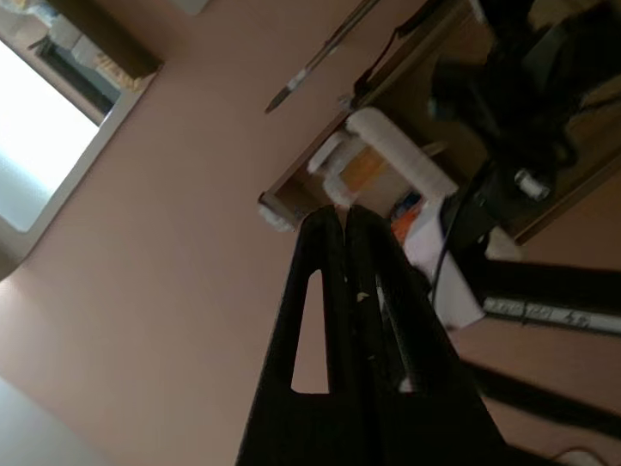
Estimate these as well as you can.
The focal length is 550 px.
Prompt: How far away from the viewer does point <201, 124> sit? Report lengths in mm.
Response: 1427mm

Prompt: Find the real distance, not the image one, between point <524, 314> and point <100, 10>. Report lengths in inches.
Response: 47.9in

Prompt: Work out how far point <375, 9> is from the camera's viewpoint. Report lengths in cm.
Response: 126.3cm

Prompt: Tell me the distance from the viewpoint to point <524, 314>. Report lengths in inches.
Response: 28.0in

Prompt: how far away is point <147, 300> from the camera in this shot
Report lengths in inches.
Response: 64.2in

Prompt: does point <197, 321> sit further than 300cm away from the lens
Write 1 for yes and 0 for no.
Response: 0

